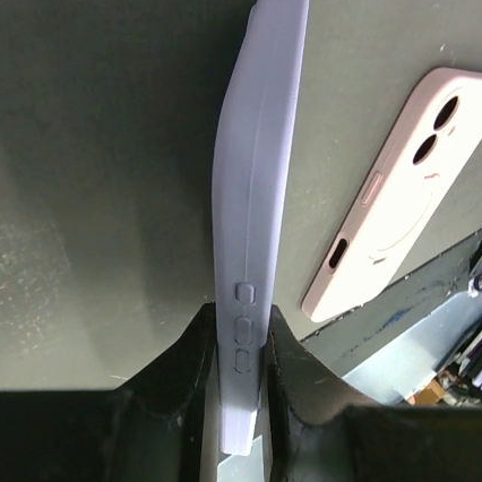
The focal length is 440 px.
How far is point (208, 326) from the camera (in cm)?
12.1
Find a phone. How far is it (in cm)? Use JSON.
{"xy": [449, 111], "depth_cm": 19.6}
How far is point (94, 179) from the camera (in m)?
0.118
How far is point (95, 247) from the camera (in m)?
0.134
